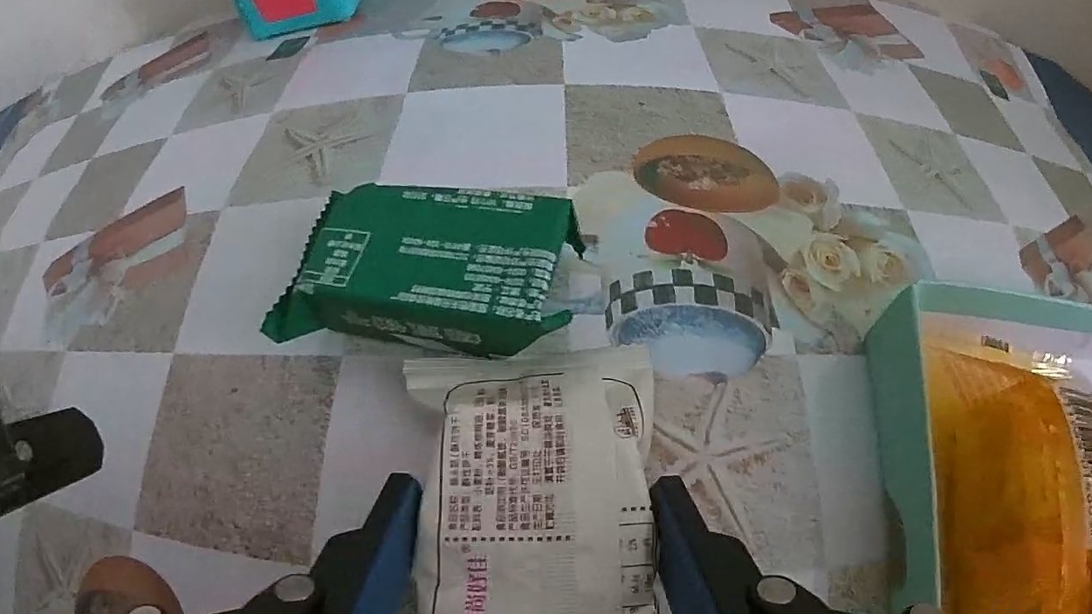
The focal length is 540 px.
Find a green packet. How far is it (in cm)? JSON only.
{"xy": [454, 270], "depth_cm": 13.2}
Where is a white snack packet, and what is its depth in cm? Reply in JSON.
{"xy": [536, 527], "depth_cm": 10.5}
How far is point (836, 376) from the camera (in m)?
0.140
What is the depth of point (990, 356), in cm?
11.2
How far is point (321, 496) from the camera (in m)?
0.132
